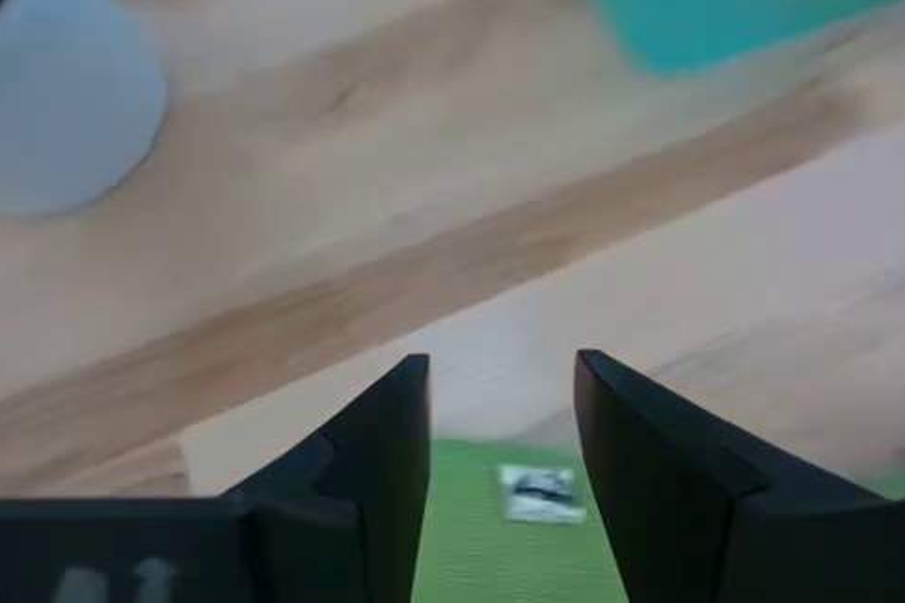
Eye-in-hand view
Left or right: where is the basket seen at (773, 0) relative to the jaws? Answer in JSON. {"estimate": "right"}
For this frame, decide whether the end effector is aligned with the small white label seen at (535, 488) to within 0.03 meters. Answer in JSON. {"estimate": false}
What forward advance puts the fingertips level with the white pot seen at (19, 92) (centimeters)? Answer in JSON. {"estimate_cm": 8.9}
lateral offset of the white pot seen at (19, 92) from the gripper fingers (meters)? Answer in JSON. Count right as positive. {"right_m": -0.137}
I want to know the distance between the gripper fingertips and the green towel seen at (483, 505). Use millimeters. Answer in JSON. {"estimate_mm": 78}
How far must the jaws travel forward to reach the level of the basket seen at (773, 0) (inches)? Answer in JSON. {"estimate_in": 5.9}
